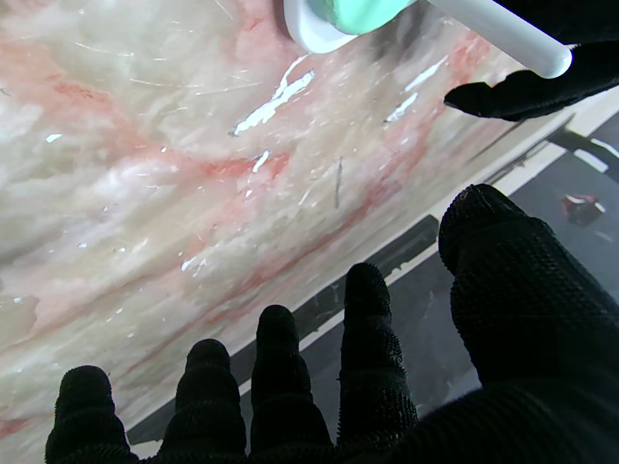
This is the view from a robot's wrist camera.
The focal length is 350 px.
Input: Find the distance between the point at (476, 237) and the camera.
(1) 11.3 centimetres
(2) 7.7 centimetres
Output: 2
Input: quick q: the point at (137, 78) under 28 centimetres from the cam?
(1) No
(2) Yes
Output: 2
Input: What distance separates the point at (55, 359) from the camera?
(1) 11.7 centimetres
(2) 24.3 centimetres
Output: 2
